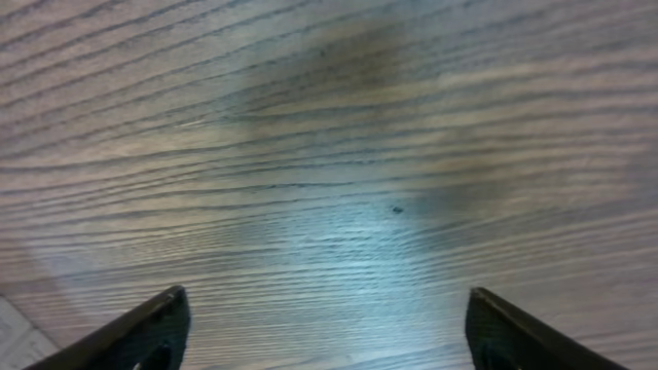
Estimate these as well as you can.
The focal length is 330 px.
The camera's distance to the spot at <301, 172> comes out to 16.0 cm.
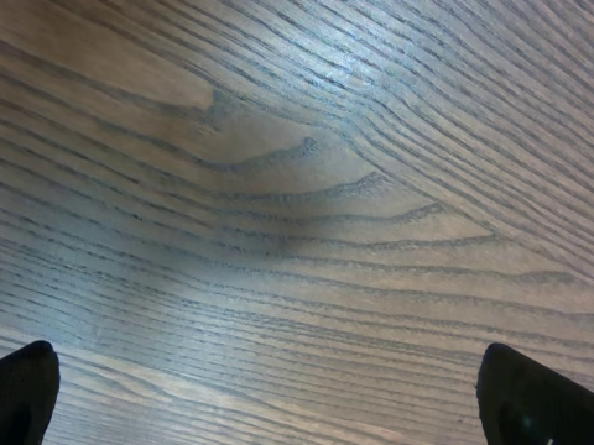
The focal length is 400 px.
The camera's distance to the spot at <213, 219> comes out to 15.2 cm.
